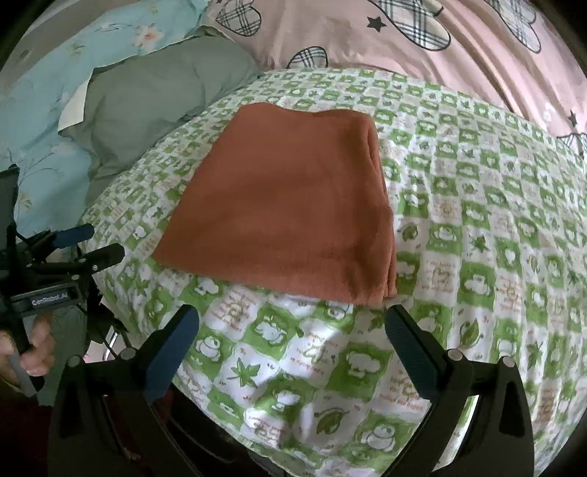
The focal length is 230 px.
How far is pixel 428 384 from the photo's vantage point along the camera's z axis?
6.1 centimetres

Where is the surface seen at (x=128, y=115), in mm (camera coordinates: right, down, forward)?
(-384, -299, 364)

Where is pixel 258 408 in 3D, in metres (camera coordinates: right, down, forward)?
(-0.027, 0.136, 0.147)

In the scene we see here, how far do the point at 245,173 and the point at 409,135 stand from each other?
275mm

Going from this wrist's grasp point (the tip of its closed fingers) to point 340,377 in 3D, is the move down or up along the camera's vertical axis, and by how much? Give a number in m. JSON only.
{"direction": "down", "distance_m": 0.067}

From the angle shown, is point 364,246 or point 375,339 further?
point 364,246

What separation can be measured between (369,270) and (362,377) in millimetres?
84

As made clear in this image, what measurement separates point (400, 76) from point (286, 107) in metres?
0.291

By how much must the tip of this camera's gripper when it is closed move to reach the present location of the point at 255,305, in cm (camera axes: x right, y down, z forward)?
(-3.3, 1.9, 6.3)

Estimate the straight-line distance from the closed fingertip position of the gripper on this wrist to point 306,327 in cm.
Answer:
6.0

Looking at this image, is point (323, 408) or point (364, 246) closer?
point (323, 408)

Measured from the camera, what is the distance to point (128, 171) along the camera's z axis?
0.419 metres

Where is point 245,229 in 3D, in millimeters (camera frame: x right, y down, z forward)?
(-42, -12, 207)

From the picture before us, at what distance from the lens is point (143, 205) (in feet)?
1.042

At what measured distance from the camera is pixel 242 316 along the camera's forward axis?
0.617 feet

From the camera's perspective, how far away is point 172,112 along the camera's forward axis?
44.3 cm

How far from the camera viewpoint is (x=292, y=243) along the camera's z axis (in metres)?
0.195

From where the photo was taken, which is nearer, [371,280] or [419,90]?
[371,280]

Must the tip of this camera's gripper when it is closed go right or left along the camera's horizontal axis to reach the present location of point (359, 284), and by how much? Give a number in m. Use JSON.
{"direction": "right", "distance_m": 0.051}

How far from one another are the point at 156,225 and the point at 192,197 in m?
0.090

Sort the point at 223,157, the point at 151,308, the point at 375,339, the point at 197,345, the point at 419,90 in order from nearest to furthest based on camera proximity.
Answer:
the point at 375,339, the point at 197,345, the point at 151,308, the point at 223,157, the point at 419,90

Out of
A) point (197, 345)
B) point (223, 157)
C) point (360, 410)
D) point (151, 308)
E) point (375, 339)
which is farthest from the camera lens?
point (223, 157)

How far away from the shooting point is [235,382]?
0.525ft

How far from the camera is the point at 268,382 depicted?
0.522ft

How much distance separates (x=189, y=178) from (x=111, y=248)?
0.683ft

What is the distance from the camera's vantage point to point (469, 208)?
0.202 meters

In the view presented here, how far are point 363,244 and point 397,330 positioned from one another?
97 mm
